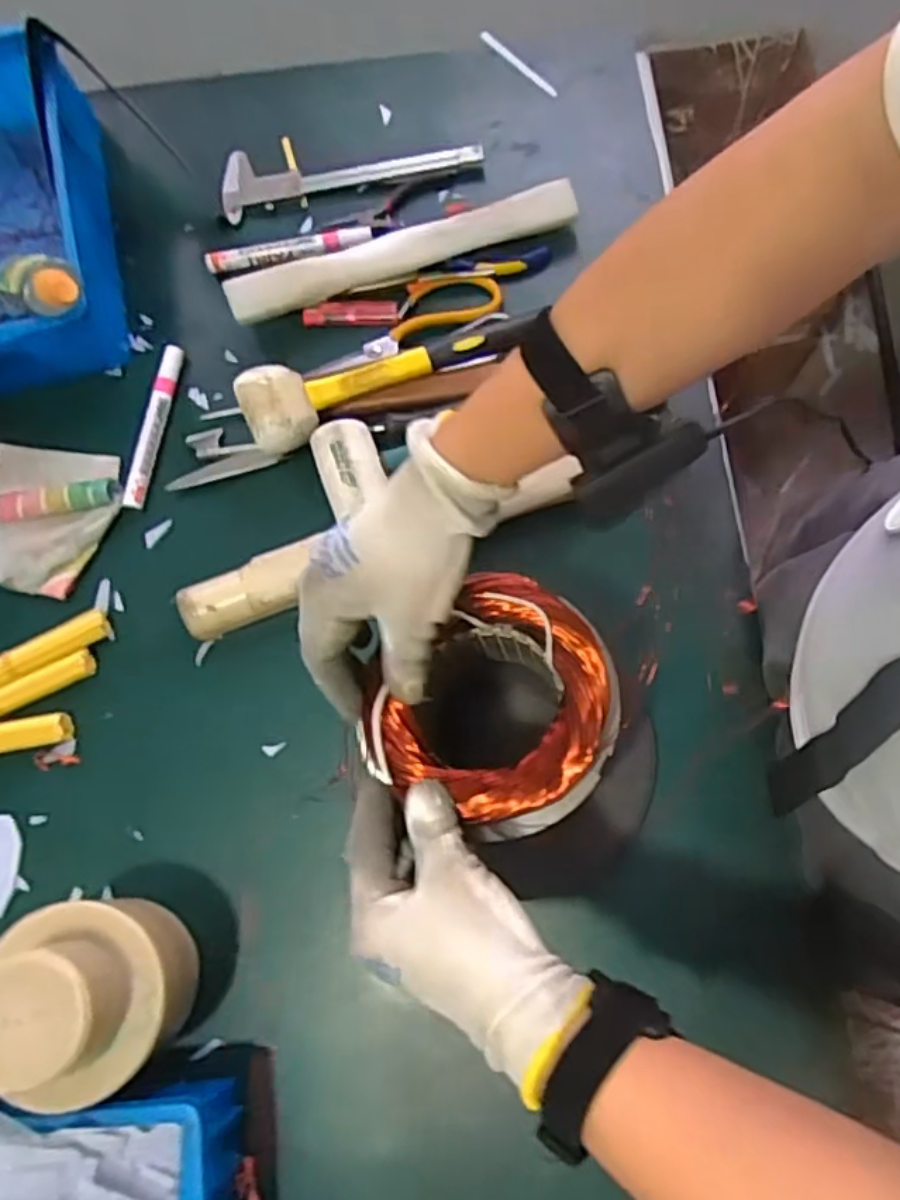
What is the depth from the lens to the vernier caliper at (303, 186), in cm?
69.1
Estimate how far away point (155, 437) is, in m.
0.626
